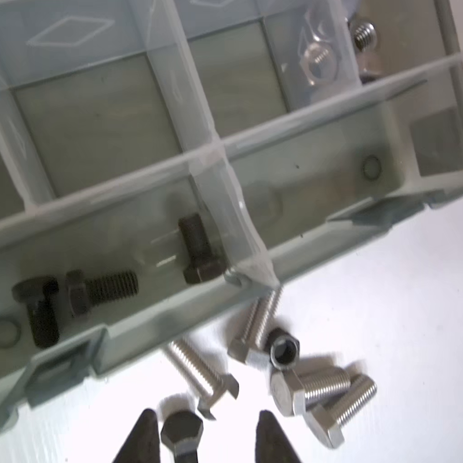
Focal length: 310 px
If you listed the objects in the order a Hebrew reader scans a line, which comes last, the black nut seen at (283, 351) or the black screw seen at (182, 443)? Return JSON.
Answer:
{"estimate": "the black screw"}
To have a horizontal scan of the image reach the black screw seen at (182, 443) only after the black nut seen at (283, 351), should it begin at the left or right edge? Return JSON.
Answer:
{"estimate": "right"}
